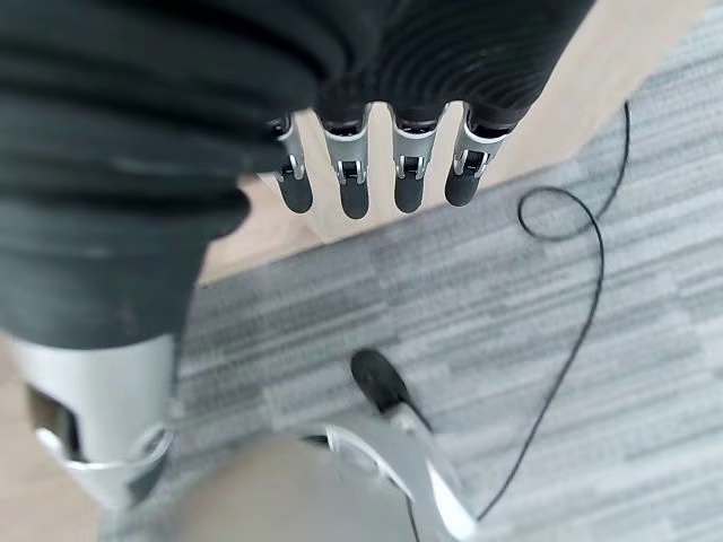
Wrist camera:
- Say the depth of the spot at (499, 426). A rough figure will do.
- Approximately 59 centimeters.
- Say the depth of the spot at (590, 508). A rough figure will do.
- Approximately 57 centimeters.
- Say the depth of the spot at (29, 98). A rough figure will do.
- Approximately 5 centimeters.
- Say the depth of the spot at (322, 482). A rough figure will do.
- Approximately 24 centimeters.
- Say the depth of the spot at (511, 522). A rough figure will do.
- Approximately 58 centimeters.
